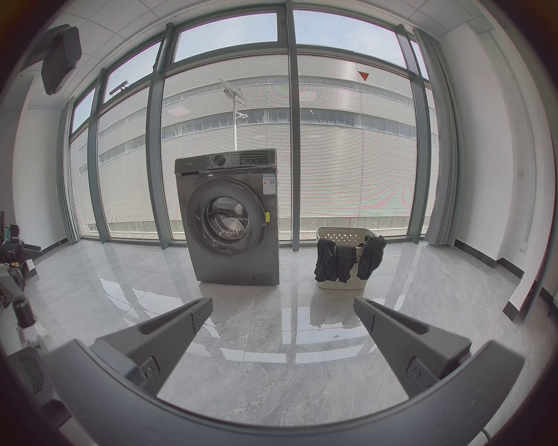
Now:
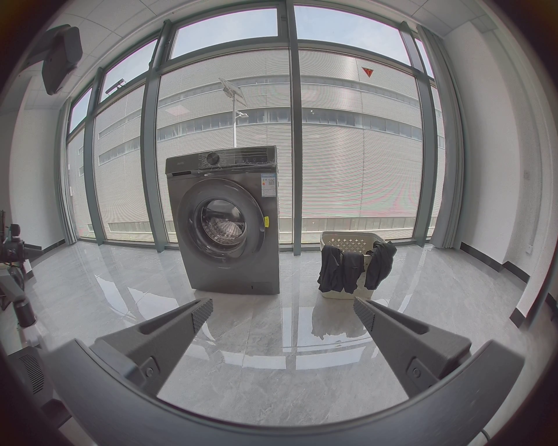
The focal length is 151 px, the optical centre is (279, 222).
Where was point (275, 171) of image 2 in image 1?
[276, 171]
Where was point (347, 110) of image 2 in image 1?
[346, 110]
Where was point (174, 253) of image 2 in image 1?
[178, 250]
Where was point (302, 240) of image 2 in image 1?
[301, 237]
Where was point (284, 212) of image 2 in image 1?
[284, 210]
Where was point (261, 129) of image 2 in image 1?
[261, 129]
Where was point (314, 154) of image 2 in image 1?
[314, 154]
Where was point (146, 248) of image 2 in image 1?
[150, 245]
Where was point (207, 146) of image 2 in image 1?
[207, 146]
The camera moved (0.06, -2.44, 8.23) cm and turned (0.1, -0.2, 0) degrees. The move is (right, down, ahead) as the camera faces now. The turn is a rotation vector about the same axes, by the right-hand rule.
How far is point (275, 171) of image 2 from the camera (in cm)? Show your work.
In image 1: (276, 171)
Lens distortion: small
With the camera's turn undone = (276, 171) rotated by (-0.1, 0.2, 0) degrees = (277, 171)
Parallax in x = 277 - 275 = 2 px, too small to triangulate
Estimated depth ≈ 66.7 cm
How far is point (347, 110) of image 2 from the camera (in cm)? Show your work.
In image 1: (346, 110)
Lens distortion: too large to triangulate
Estimated depth ≈ 110.4 cm
